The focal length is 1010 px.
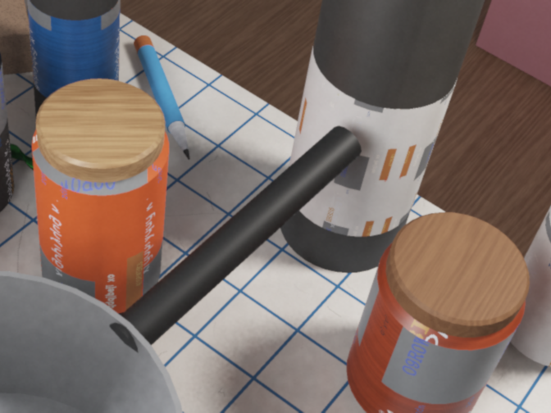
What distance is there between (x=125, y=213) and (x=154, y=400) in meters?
0.111

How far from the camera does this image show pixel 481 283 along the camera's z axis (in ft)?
1.769

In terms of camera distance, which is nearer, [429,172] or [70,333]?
[70,333]

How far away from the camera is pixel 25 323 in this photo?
54.0cm

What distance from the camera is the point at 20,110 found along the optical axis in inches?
29.47

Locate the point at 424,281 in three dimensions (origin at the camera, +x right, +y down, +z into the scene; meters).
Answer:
(0.079, 0.040, 0.535)

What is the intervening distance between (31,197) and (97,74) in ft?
0.315

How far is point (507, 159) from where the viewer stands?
1938mm

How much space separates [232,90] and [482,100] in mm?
1336

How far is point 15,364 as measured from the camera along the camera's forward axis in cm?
57.0

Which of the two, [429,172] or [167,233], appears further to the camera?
[429,172]

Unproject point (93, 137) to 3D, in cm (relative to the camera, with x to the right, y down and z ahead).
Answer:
(-9.9, -3.7, 54.7)

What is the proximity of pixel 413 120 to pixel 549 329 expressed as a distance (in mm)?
162

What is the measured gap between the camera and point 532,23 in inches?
80.02

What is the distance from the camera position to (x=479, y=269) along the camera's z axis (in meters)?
0.546

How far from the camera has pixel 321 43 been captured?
57.6cm
